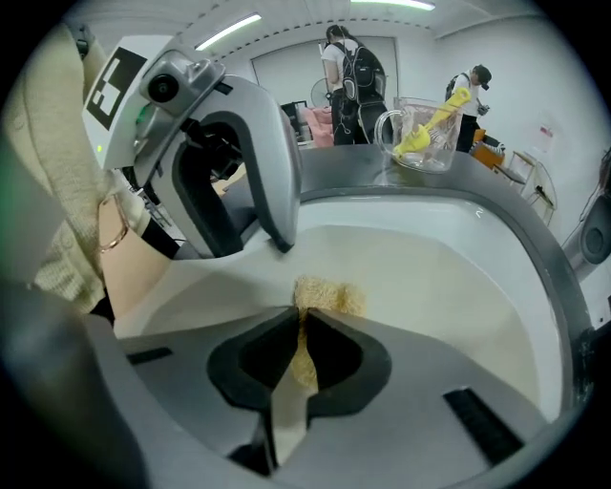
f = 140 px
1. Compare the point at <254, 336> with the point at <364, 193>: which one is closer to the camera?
point at <254, 336>
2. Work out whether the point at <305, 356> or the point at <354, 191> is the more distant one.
point at <354, 191>
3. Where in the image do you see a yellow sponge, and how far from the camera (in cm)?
<325, 297>, 11.8 centimetres
